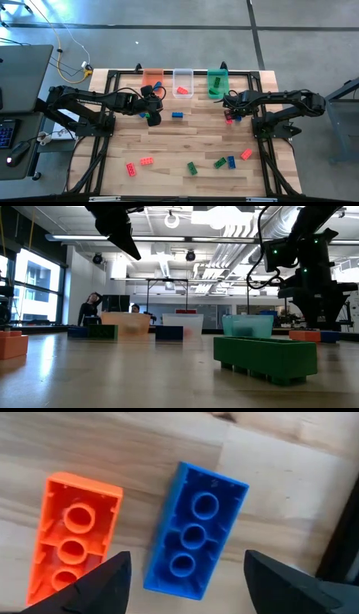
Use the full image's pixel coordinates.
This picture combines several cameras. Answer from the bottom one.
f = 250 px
From the viewpoint of this photo, the point at (294, 475) is 15 centimeters away.
Ranking the blue block at (194, 530) and the point at (358, 462) by depth, the farther comes out as the point at (358, 462).
The z-distance from the camera to the orange-red block at (74, 543) is 11 centimeters.
The vector from the orange-red block at (74, 543) to the blue block at (194, 530) has a length of 6 centimeters.
The point at (46, 504) lies at roughly 10 centimeters from the camera.
Seen from the camera, the point at (340, 491) lies at a depth of 16 centimeters.
The segment joining the point at (340, 491) and the point at (196, 520) has a length of 10 centimeters.
